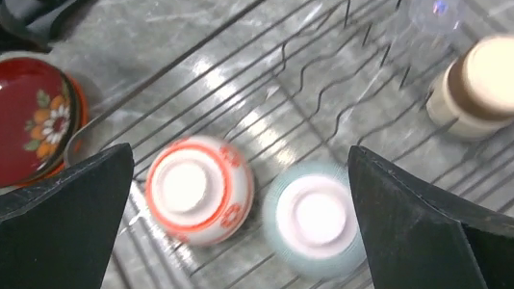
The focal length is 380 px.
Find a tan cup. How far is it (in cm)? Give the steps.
Position in the image: (500, 80)
Edge pixels: (465, 53), (511, 121)
Size in pixels = √((511 − 465)² + (121 − 53)²) = 82 px
True size ≈ 6.7 cm
Depth = focal length × true size / size in pixels = 380 × 6.7 / 82 = 31.0 cm
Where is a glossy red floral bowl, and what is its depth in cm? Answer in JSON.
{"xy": [14, 118], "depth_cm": 44.9}
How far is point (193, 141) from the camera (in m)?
0.377
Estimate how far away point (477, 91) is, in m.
0.303
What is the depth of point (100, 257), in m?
0.120
